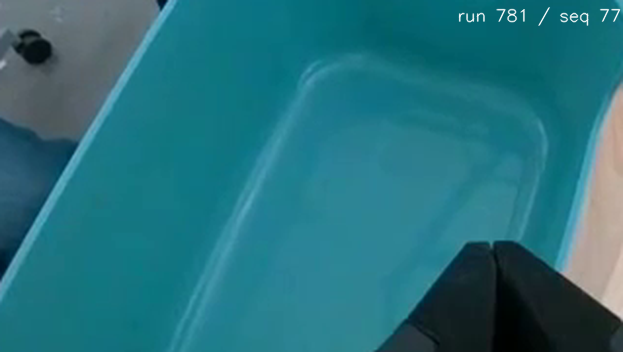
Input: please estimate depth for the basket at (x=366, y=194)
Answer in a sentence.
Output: From where the picture was taken, the basket at (x=366, y=194) is about 25.8 cm away.
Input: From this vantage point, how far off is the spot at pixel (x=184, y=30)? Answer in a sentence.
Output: In camera coordinates, the spot at pixel (x=184, y=30) has a depth of 22.1 cm.
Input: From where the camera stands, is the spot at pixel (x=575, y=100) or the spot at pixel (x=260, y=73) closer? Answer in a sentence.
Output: Between the spot at pixel (x=575, y=100) and the spot at pixel (x=260, y=73), the one closer to the camera is the spot at pixel (x=575, y=100).
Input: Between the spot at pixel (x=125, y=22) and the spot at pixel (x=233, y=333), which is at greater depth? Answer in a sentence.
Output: In this photo, of the spot at pixel (x=125, y=22) and the spot at pixel (x=233, y=333), the more distant one is the spot at pixel (x=125, y=22).
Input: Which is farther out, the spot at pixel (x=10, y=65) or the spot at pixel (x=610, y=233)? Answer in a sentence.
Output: Ranking the spot at pixel (x=10, y=65) and the spot at pixel (x=610, y=233) by depth, the farther comes out as the spot at pixel (x=10, y=65).
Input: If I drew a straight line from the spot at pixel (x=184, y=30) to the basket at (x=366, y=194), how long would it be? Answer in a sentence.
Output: A straight line from the spot at pixel (x=184, y=30) to the basket at (x=366, y=194) would be 9.3 cm long.
